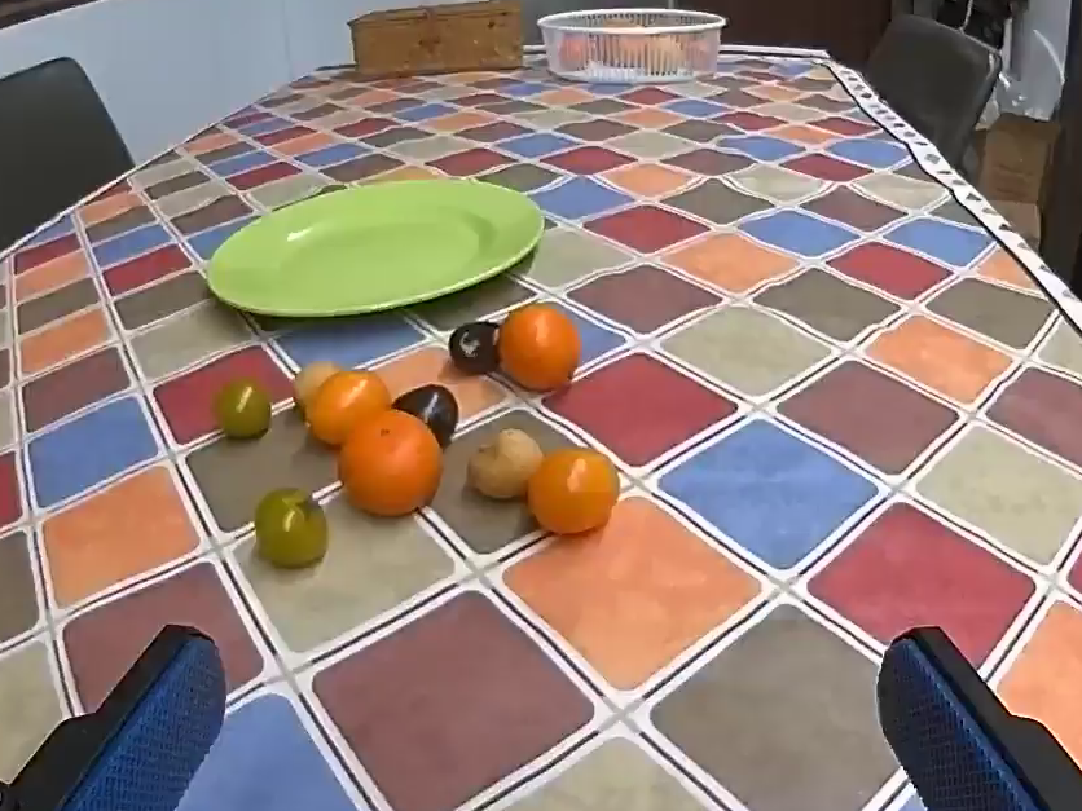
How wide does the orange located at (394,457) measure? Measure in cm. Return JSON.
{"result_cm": 3.9}

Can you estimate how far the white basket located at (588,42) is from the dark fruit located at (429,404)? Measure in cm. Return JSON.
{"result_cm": 80.6}

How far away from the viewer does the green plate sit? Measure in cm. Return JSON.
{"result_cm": 53.0}

